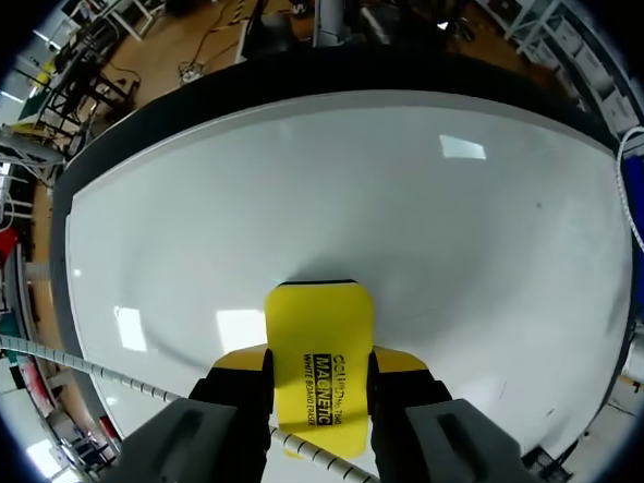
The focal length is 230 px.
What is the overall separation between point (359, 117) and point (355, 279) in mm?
103

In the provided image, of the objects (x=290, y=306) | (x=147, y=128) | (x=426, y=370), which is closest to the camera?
(x=426, y=370)

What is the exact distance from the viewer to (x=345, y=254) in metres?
0.13

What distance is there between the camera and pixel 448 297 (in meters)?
0.12

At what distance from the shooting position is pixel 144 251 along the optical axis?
13.9cm

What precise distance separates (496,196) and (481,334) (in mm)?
95

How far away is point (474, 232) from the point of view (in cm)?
12.4

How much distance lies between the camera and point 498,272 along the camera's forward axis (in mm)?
121

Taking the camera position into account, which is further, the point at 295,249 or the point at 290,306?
the point at 295,249

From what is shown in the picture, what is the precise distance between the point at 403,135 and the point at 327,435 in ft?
0.57

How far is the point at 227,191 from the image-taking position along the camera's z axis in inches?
5.35

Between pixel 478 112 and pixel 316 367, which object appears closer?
pixel 316 367

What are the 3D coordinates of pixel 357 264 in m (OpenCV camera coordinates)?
(0.020, 0.013, 0.128)

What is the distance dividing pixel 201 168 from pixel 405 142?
13.8 cm

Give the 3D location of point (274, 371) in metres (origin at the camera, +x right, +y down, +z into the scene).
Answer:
(-0.021, 0.056, 0.086)

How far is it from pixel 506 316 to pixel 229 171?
217mm

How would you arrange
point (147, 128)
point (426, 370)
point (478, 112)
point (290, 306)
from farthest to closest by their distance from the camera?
point (147, 128), point (478, 112), point (290, 306), point (426, 370)

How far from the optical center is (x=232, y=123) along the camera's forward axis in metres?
0.14

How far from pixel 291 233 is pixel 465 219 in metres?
0.11

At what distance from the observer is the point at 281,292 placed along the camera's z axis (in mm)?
97

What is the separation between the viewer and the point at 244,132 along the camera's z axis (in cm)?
13.8

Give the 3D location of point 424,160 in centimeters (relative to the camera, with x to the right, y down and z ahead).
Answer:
(6.4, -5.1, 12.9)

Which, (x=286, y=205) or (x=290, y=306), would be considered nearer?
(x=290, y=306)
